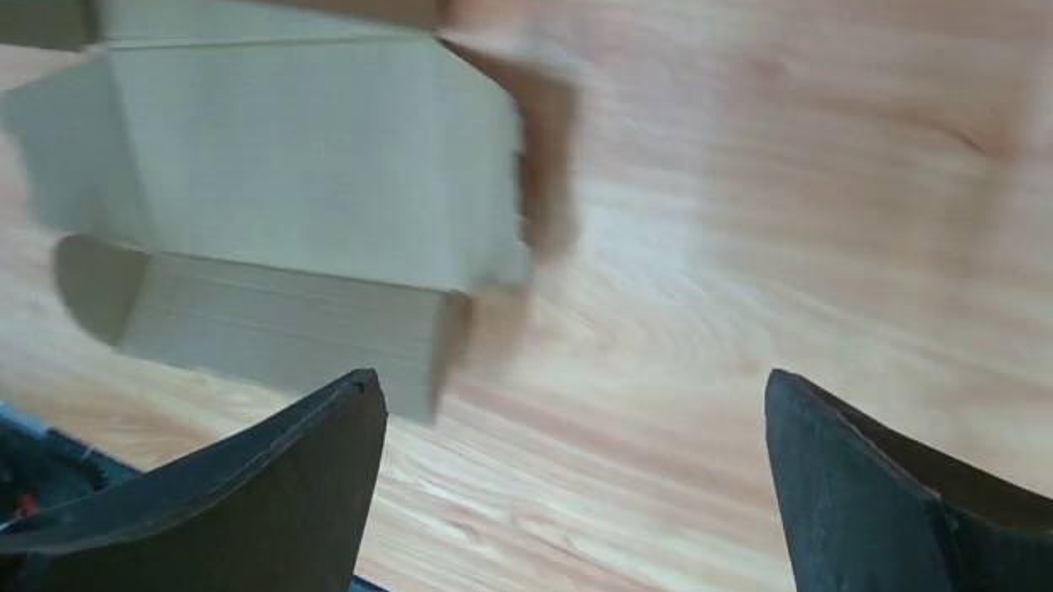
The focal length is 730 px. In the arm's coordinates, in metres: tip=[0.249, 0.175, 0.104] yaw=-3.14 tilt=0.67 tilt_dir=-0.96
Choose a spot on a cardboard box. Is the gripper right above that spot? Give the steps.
Cardboard box: at (269, 152)
Going straight down, the gripper lands at: (678, 267)
Offset right in the picture: about -0.170 m
Offset up in the picture: about 0.028 m
Picture right, in the arm's axes = (cos(yaw), sin(yaw)) = (cos(-3.14), sin(-3.14)) = (-1.000, -0.002)
Picture up, in the arm's axes = (-sin(yaw), cos(yaw)) = (0.002, -1.000)
Move = offset right * picture right + offset up * picture up = -0.170 * (-1.000, -0.002) + 0.028 * (0.002, -1.000) = (0.170, -0.028) m
New position = tip + move = (0.249, 0.175) + (0.170, -0.028) = (0.419, 0.147) m
Distance to move = sqrt(0.170^2 + (-0.028)^2) = 0.172 m
Lined up (within 0.02 m)? 0.172 >= 0.02, so no
